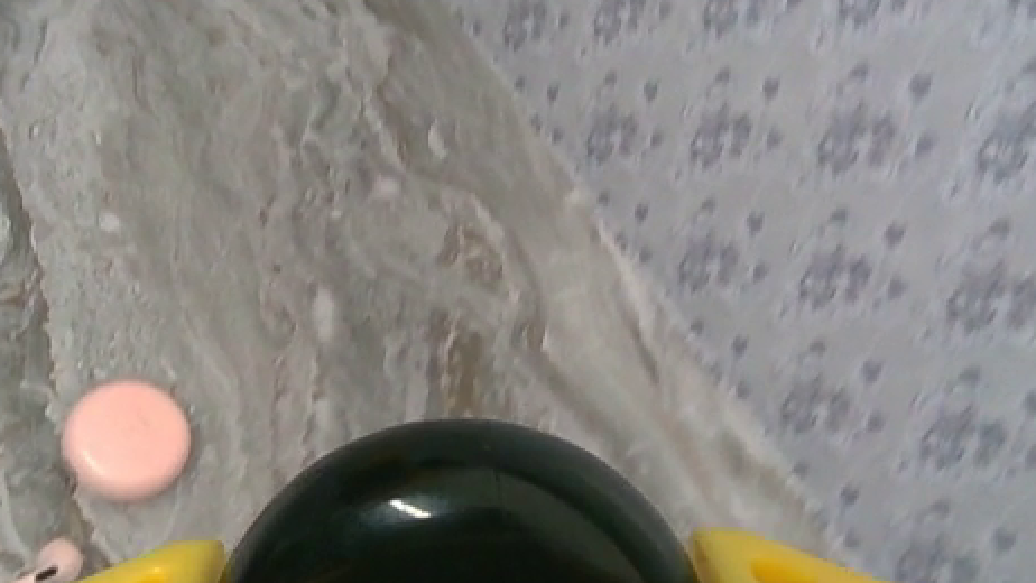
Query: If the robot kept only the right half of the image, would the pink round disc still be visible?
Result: no
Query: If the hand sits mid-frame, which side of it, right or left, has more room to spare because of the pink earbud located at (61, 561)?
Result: right
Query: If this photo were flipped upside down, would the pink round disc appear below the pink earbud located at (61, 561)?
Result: yes
